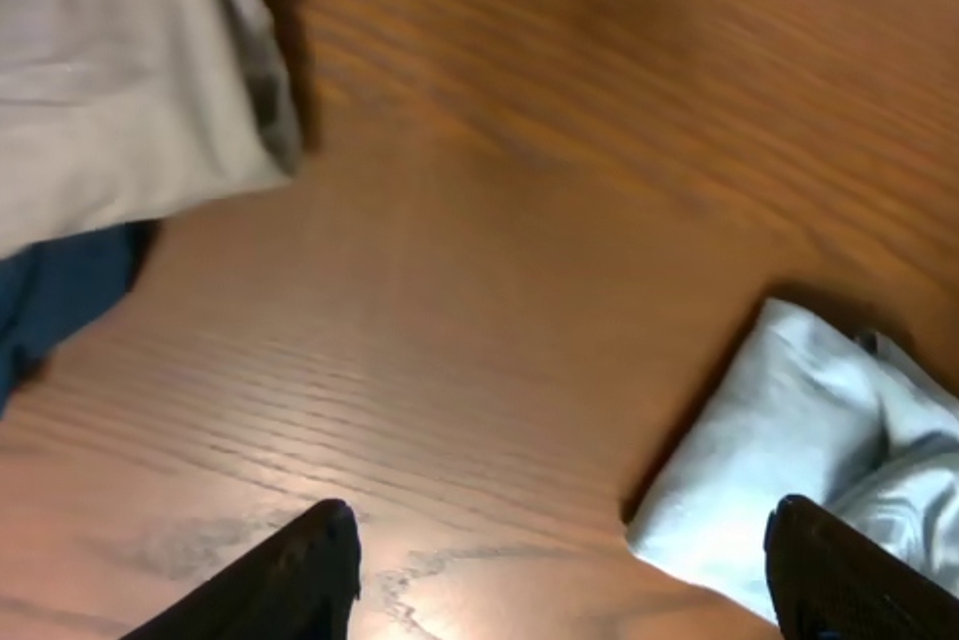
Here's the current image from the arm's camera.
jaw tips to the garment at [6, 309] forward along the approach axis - 0.136 m.
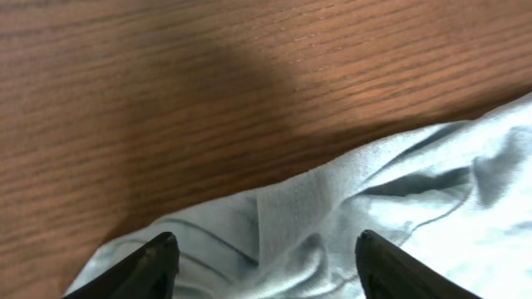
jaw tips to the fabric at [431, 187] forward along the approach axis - 0.047 m.
